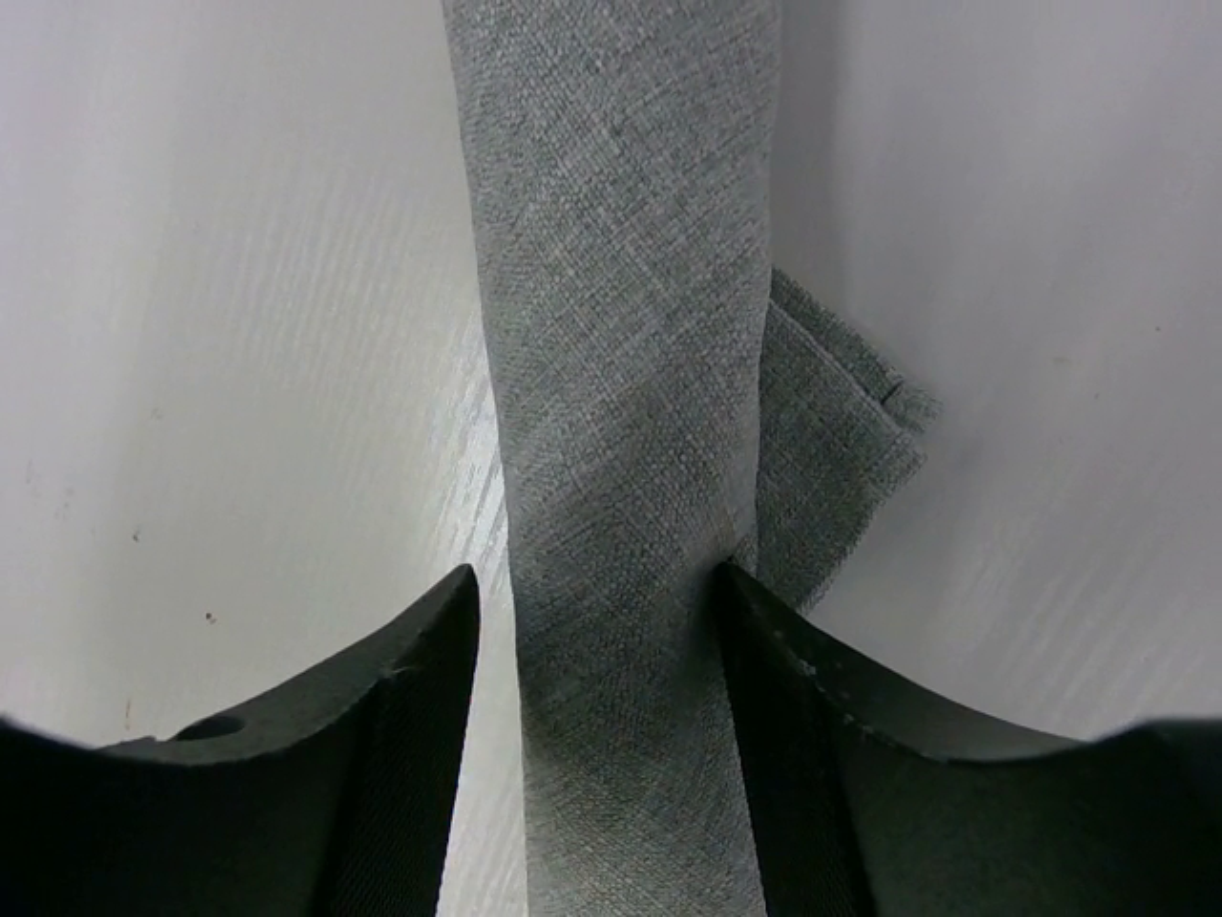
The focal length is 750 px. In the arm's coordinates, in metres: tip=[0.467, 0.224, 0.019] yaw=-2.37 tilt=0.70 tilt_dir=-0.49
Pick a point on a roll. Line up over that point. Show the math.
Roll: at (621, 344)
Spot straight below the gripper: (597, 564)
Offset right in the picture ~ 0.010 m
Offset up in the picture ~ 0.045 m
Picture right, in the arm's axes = (cos(yaw), sin(yaw)) = (cos(-2.37), sin(-2.37)) = (-0.717, -0.697)
Picture up, in the arm's axes = (-sin(yaw), cos(yaw)) = (0.697, -0.717)
Move = offset right * picture right + offset up * picture up = 0.010 * (-0.717, -0.697) + 0.045 * (0.697, -0.717) = (0.024, -0.039) m
New position = tip + move = (0.467, 0.224) + (0.024, -0.039) = (0.491, 0.185) m
Distance to move = sqrt(0.024**2 + (-0.039)**2) = 0.046 m
Lined up before moving (within 0.02 m)? 0.046 >= 0.02, so no
